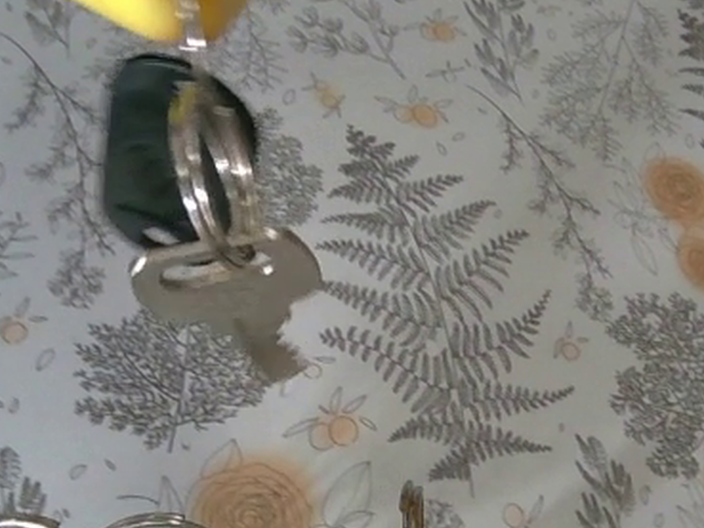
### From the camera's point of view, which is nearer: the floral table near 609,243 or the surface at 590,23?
floral table near 609,243

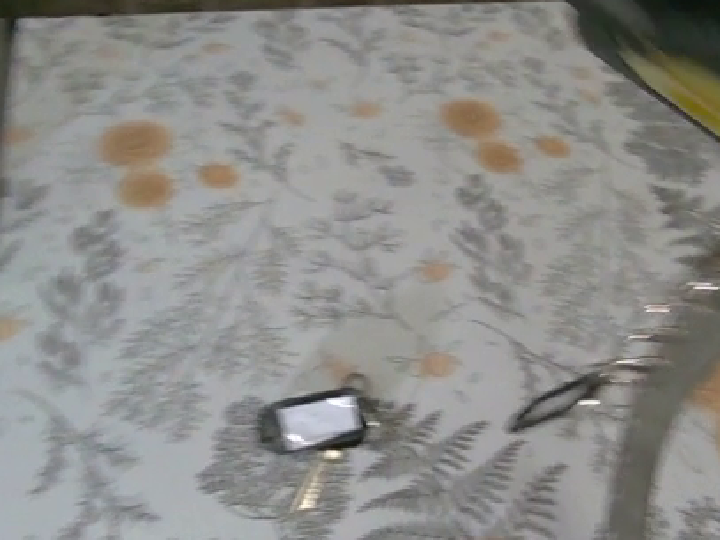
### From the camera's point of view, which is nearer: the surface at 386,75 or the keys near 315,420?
keys near 315,420

